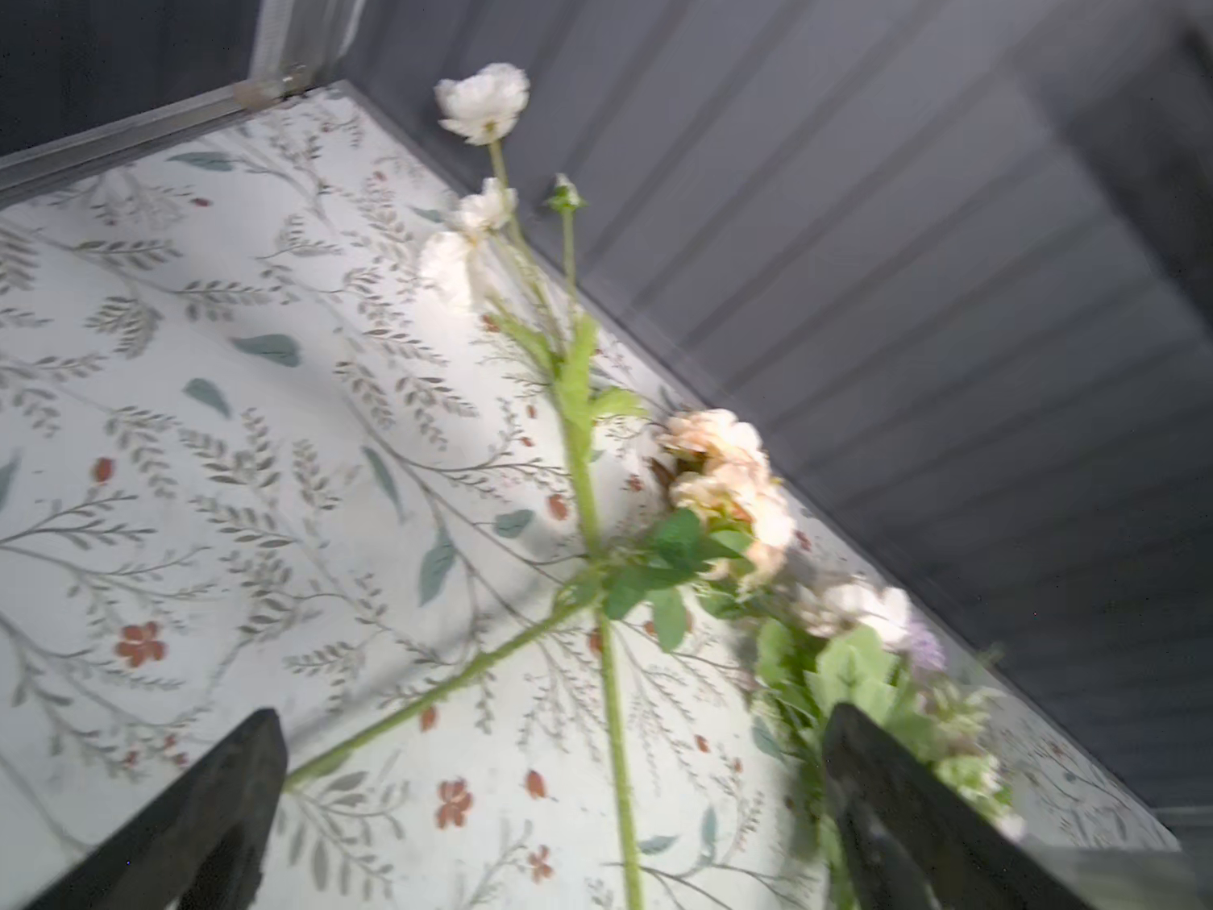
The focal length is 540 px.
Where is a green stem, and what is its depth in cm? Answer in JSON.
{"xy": [483, 662], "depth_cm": 24.9}
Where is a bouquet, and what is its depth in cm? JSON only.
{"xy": [843, 646], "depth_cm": 28.8}
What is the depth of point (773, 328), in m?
0.45
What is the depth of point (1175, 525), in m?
0.44
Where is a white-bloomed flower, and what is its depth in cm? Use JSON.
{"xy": [483, 101], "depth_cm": 34.6}
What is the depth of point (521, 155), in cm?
43.0
